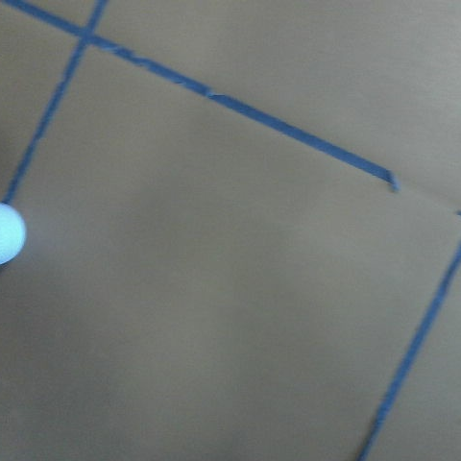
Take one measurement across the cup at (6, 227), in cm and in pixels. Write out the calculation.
Physical size ≈ 5.1 cm
Opposite edges: (6, 206), (6, 262)
Size in pixels = 262 - 206 = 56 px
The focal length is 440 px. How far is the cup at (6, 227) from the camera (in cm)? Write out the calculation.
Distance = focal length * physical size / size in pixels = 440 * 5.1 / 56 = 40.1 cm
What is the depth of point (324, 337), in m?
0.401
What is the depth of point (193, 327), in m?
0.405
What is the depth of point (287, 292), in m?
0.402
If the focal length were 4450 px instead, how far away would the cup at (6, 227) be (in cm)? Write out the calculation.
Distance = focal length * physical size / size in pixels = 4450 * 5.1 / 56 = 405.3 cm
